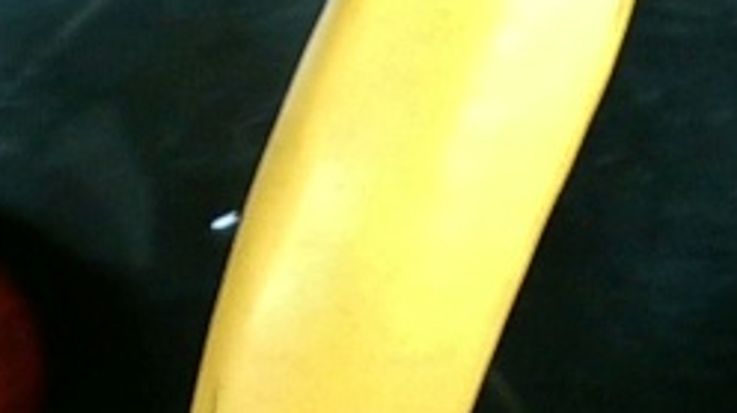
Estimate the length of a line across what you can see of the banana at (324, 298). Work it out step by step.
Actual size ≈ 3.1 cm
Endpoints: (227, 272), (494, 344)
Size in the image = √((494 - 227)² + (344 - 272)²) = 277 px
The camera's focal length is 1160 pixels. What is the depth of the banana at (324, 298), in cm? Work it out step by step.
Depth = focal length · actual size / size in the image = 1160 · 3.1 / 277 = 13.0 cm
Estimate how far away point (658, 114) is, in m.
0.222
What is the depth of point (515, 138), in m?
0.123
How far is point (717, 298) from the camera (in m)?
0.230
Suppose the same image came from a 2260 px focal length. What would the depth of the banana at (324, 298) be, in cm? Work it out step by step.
Depth = focal length · actual size / size in the image = 2260 · 3.1 / 277 = 25.3 cm
